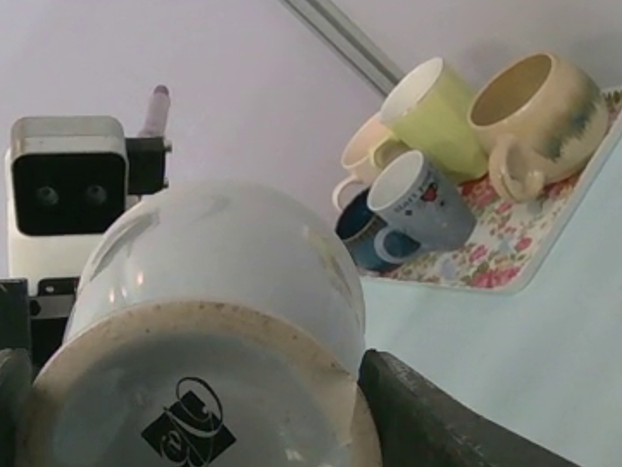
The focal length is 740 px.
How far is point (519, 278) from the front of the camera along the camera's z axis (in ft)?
2.066

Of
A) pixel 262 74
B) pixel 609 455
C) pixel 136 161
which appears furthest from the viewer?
pixel 262 74

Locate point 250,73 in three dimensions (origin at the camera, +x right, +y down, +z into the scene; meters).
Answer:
(-0.076, -0.191, 0.903)

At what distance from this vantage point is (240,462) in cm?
12.1

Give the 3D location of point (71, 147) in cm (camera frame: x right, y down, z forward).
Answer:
(-8.6, -3.1, 25.9)

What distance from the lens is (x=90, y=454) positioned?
0.116 meters

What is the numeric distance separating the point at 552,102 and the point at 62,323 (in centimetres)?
47.9

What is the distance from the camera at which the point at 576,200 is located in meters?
0.647

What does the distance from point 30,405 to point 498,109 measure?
0.630 meters

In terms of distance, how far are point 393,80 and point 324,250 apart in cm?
82.2

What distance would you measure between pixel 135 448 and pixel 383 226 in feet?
2.103

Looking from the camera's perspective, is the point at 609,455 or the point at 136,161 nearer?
the point at 136,161

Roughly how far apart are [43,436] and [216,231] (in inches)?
2.03

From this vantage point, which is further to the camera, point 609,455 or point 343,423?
point 609,455

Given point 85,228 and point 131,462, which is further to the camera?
point 85,228

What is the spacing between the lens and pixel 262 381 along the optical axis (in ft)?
0.387

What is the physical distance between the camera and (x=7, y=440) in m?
0.109

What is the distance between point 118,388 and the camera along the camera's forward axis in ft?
0.381

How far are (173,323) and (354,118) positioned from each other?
868 mm

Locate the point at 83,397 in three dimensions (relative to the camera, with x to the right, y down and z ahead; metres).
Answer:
(-0.037, 0.026, 0.114)

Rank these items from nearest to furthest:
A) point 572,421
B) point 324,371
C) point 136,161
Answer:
point 324,371 < point 136,161 < point 572,421

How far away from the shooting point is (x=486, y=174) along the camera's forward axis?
2.548 feet

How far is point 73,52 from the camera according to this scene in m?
0.812
